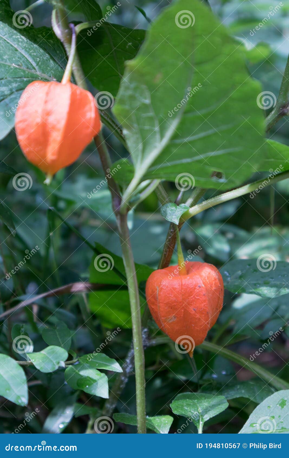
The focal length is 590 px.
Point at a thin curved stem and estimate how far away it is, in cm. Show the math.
Location: (70, 57)
Endpoints: (64, 84), (73, 24)
Apparent span = √((73 − 64)² + (84 − 24)²) = 61 px
Actual span ≈ 3.2 cm
Distance = focal length × actual span ÷ apparent span = 590 × 3.2 ÷ 61 = 31.0 cm
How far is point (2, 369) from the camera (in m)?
0.33
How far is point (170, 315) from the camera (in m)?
0.34
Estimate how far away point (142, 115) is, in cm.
29.3
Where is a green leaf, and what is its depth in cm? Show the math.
Location: (116, 295)
Endpoints: (108, 249), (115, 326)
Apparent span = √((115 − 108)² + (326 − 249)²) = 77 px
Actual span ≈ 5.7 cm
Distance = focal length × actual span ÷ apparent span = 590 × 5.7 ÷ 77 = 43.7 cm
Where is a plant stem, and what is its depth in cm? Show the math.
Location: (129, 283)
Endpoints: (101, 136), (145, 432)
Apparent span = √((145 − 101)² + (432 − 136)²) = 299 px
Actual span ≈ 16.8 cm
Distance = focal length × actual span ÷ apparent span = 590 × 16.8 ÷ 299 = 33.2 cm
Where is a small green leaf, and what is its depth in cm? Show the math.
Location: (151, 422)
Endpoints: (112, 417), (170, 425)
Apparent span = √((170 − 112)² + (425 − 417)²) = 59 px
Actual span ≈ 3.4 cm
Distance = focal length × actual span ÷ apparent span = 590 × 3.4 ÷ 59 = 34.0 cm
